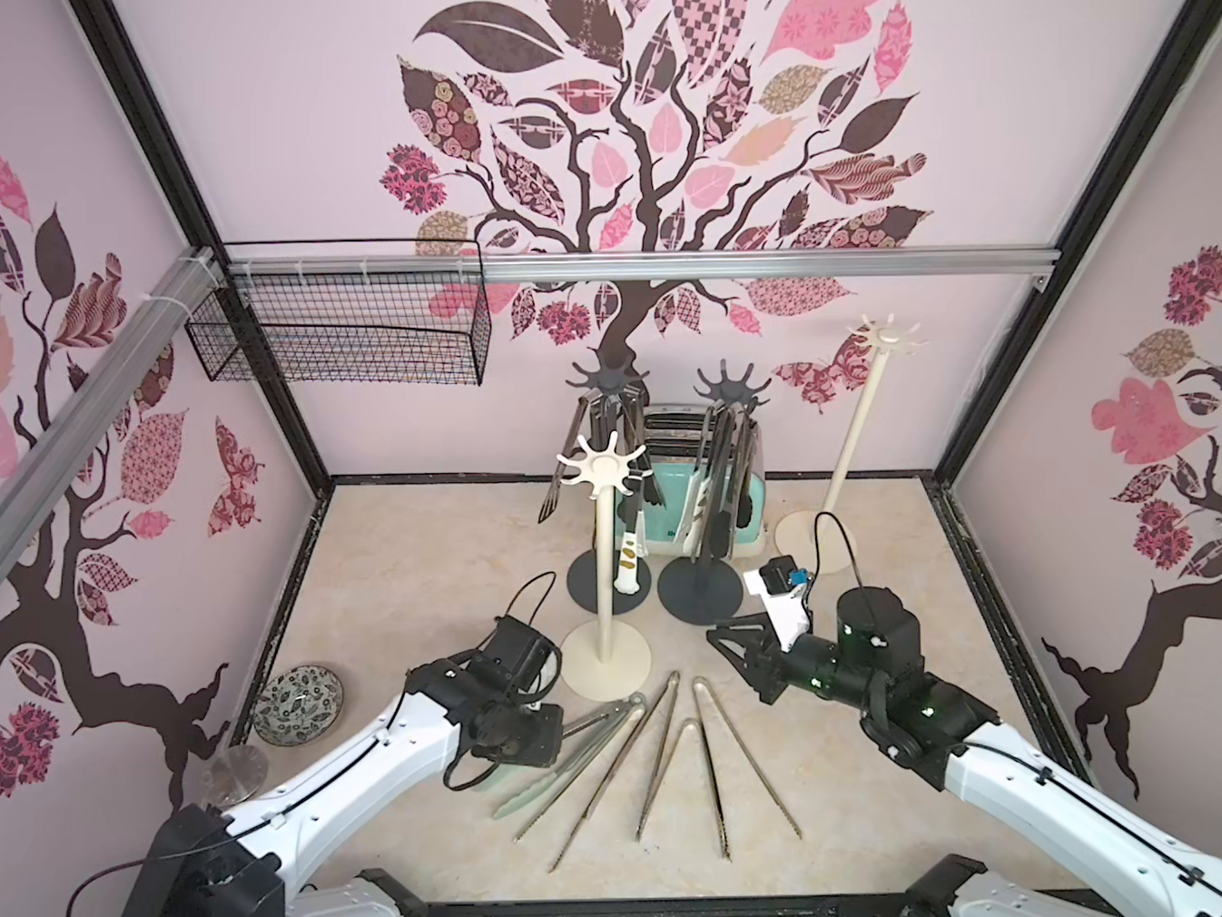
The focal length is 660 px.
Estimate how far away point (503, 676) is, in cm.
64.6
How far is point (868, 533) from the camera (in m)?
1.14
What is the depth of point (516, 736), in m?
0.69
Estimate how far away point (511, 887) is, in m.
0.80
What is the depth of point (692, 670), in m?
0.98
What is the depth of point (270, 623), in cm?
109.3
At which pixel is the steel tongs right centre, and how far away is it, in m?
(698, 685), 0.966 m
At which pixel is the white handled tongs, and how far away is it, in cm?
(635, 544), 73.7 cm
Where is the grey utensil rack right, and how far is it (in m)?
(707, 589), 1.071 m
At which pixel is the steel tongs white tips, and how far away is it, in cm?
(692, 524), 86.1 cm
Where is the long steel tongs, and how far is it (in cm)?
(637, 709), 93.8 cm
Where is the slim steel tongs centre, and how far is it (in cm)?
(660, 743), 89.5 cm
